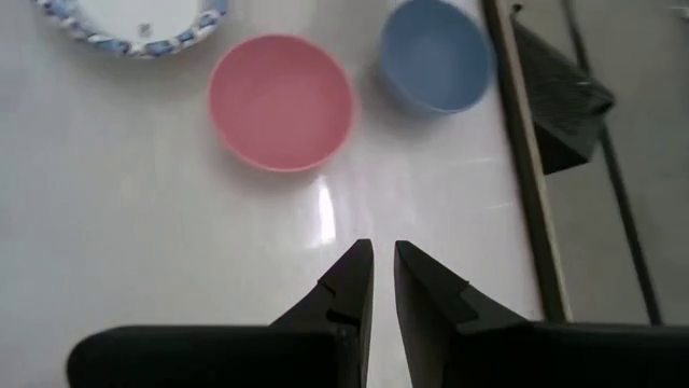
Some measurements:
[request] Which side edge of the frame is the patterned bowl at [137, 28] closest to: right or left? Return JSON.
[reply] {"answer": "left"}
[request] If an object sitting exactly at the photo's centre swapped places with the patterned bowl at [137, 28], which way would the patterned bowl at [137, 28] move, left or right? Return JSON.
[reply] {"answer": "right"}
